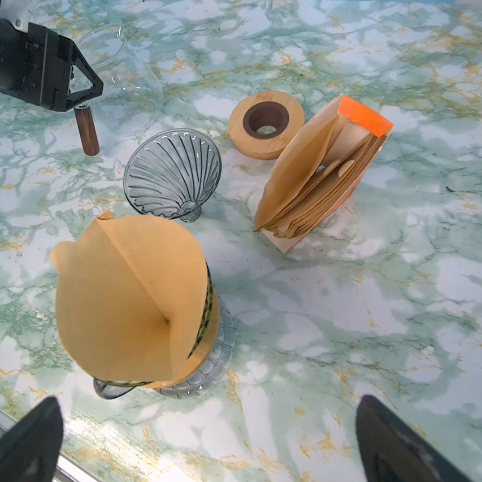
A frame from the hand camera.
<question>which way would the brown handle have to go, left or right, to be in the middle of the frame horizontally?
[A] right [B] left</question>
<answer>A</answer>
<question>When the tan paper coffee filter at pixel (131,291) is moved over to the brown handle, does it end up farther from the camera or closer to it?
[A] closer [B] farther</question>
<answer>B</answer>
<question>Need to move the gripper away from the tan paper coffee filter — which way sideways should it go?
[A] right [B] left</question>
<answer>A</answer>
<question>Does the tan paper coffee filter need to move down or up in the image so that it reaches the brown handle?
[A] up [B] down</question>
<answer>A</answer>
